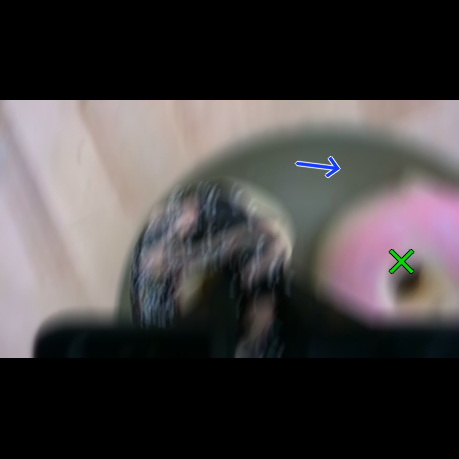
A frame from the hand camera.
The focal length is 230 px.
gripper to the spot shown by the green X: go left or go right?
Right.
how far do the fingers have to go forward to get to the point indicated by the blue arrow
~3 cm.
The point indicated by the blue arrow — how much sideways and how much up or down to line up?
5 cm to the right, then 4 cm up.
